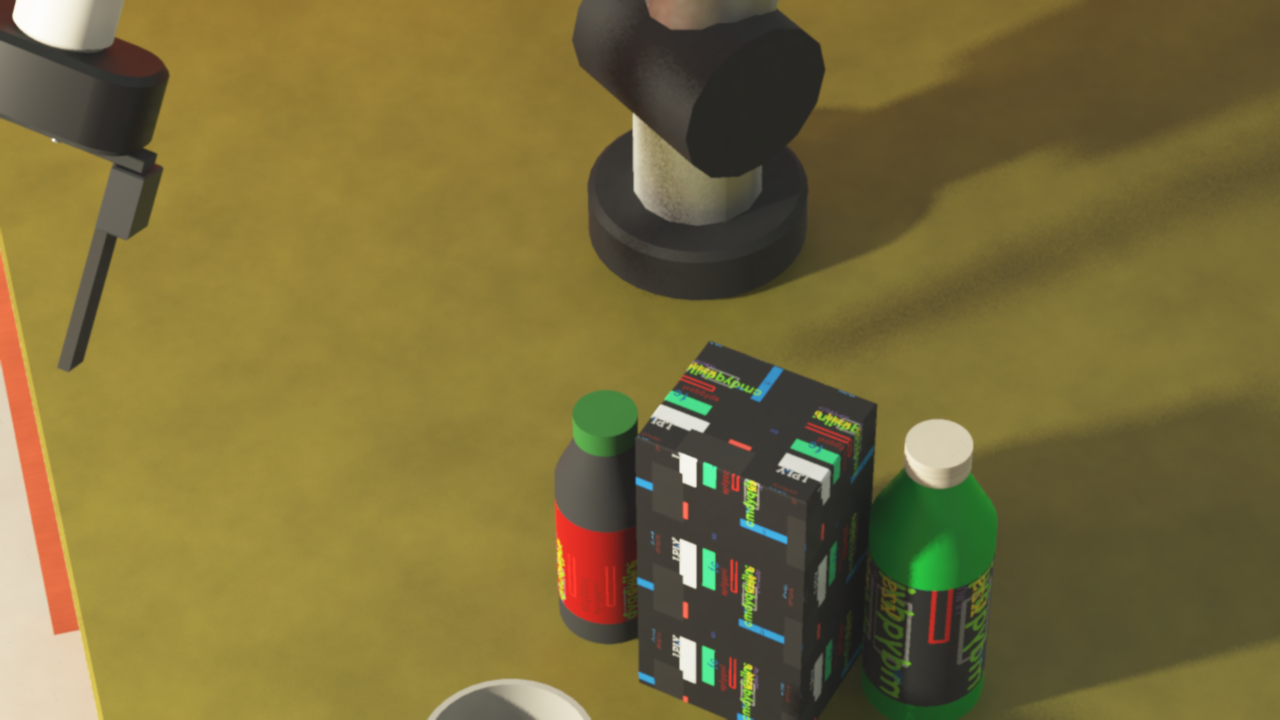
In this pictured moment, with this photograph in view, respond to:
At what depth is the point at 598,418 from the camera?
5.266 feet

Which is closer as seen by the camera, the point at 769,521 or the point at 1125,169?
the point at 769,521

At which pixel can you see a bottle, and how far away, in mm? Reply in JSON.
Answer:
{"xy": [929, 581], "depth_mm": 1575}

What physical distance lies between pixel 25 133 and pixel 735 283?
1.362 ft

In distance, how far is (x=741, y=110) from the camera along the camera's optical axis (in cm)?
177.2

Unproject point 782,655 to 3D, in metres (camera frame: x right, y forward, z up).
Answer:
(0.065, 1.597, -0.134)

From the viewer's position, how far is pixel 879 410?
1794mm

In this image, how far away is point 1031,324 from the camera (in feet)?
6.027

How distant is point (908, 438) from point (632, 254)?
322 mm

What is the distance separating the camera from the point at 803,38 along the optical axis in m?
1.769

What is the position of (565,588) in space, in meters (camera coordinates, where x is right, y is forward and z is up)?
(-0.035, 1.673, -0.109)

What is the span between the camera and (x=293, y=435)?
1.785 m

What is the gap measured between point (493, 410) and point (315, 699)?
206 millimetres

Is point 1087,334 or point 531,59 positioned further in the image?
point 531,59

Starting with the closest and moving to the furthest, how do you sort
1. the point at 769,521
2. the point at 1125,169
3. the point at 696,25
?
the point at 769,521
the point at 696,25
the point at 1125,169

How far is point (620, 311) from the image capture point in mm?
1847

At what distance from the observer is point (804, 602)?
1.566m

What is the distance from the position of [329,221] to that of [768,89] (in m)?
0.270
